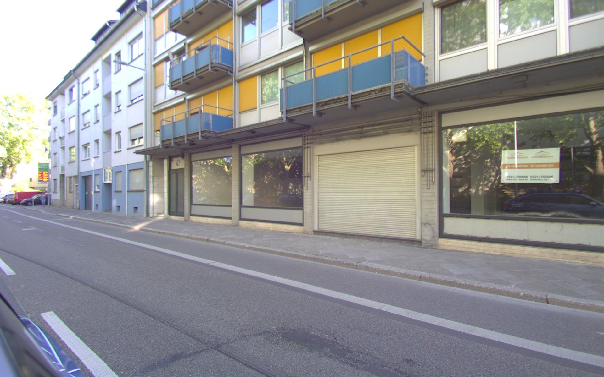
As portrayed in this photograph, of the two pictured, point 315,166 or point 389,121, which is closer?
point 389,121

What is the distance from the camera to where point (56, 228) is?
50.2 ft

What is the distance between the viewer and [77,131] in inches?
1158

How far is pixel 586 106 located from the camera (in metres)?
6.05

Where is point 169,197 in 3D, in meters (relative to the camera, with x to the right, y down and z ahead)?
(-7.01, 0.53, 17.14)

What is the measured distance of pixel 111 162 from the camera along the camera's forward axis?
76.3 ft

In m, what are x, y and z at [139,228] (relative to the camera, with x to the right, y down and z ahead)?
(-7.21, 1.81, 14.31)

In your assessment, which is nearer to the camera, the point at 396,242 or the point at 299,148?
the point at 396,242

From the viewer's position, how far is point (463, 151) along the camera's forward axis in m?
12.1

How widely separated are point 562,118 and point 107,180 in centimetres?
2638

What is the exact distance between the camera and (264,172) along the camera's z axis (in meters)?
19.6

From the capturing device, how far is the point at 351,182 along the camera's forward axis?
9.54 metres

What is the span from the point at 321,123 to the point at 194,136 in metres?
5.68

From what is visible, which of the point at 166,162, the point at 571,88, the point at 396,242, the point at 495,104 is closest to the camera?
the point at 571,88

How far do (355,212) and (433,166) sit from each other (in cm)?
262

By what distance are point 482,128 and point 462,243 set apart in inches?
111

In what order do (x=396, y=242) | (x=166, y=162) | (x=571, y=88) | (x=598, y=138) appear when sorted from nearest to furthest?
(x=571, y=88) < (x=396, y=242) < (x=598, y=138) < (x=166, y=162)

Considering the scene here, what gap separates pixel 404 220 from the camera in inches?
333

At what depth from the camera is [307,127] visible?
10.4 meters

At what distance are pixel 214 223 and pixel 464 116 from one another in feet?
35.5

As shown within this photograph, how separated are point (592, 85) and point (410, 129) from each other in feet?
11.6

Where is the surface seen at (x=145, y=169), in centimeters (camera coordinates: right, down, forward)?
(-895, -101, 1847)

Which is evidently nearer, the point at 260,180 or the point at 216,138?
the point at 216,138
